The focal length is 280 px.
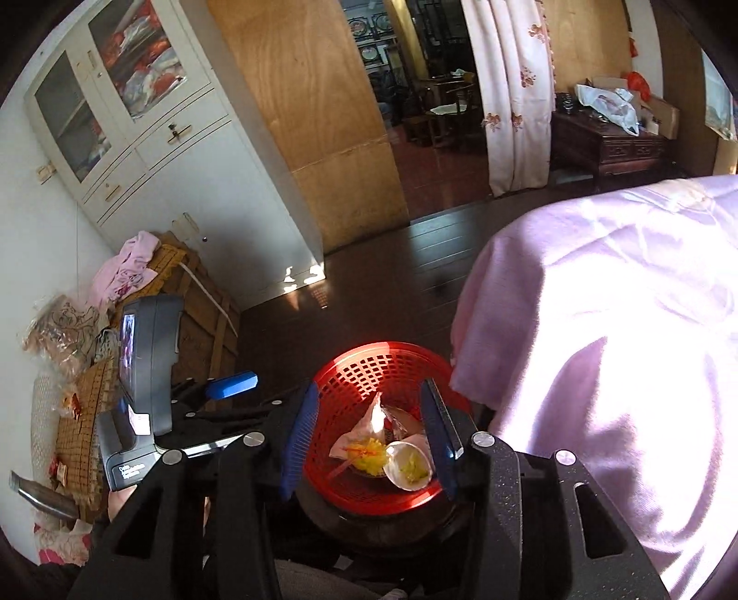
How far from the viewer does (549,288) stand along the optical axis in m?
0.12

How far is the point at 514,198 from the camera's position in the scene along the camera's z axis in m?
1.44

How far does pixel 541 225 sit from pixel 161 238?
4.130ft

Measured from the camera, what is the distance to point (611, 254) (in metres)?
0.11

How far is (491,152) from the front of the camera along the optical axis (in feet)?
4.49

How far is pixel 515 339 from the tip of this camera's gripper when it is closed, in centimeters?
8.2

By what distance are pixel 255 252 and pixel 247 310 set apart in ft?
1.19

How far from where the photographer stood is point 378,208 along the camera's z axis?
59.69 inches

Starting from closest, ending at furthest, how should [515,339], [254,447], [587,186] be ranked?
1. [254,447]
2. [515,339]
3. [587,186]

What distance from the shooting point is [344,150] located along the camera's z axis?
1.23 m

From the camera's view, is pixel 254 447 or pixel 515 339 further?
pixel 515 339

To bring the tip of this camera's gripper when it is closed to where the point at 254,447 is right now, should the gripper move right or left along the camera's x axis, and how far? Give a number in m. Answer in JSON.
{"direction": "left", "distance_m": 0.035}

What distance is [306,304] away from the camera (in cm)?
128.6

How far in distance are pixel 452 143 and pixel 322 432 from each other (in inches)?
108.50

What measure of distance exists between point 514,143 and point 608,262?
5.557 feet

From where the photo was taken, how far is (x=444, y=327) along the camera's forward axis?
1.03m

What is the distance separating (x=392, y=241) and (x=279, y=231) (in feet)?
1.93

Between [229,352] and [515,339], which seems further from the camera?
[229,352]

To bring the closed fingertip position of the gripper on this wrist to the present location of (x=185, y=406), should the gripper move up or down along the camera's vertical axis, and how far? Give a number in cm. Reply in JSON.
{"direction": "down", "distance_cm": 2.6}

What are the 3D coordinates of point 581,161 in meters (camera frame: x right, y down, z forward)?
(1.203, -0.872, 1.111)

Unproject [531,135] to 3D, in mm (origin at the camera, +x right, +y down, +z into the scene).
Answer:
(946, -1058, 1231)

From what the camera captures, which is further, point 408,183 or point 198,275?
point 408,183

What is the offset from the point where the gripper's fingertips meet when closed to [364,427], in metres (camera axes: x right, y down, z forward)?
(-0.009, 0.120, 0.244)

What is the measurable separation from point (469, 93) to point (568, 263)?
2928 millimetres

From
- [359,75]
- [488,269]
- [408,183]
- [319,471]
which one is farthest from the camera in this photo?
[408,183]

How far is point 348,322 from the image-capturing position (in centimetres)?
116.0

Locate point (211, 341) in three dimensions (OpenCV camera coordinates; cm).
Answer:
(-64.6, 10.9, 102.6)
